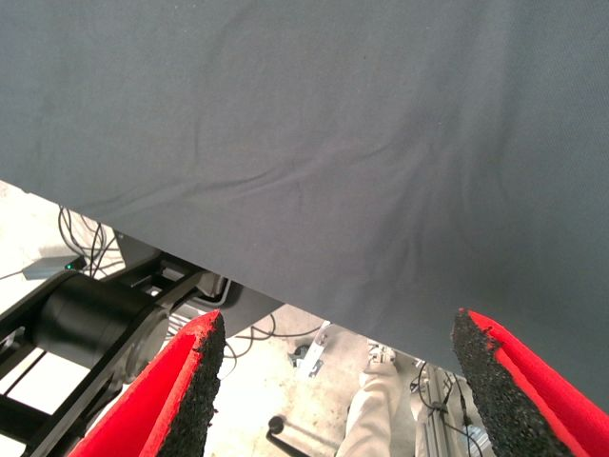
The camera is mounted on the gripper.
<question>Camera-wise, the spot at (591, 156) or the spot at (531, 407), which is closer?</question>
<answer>the spot at (531, 407)</answer>
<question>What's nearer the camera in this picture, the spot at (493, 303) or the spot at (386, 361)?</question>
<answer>the spot at (493, 303)</answer>
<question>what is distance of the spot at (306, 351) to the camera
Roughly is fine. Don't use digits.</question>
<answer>one hundred forty-three centimetres</answer>
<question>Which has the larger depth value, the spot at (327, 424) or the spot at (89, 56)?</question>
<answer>the spot at (327, 424)</answer>
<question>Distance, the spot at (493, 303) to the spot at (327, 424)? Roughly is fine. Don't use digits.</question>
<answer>one hundred sixty centimetres</answer>
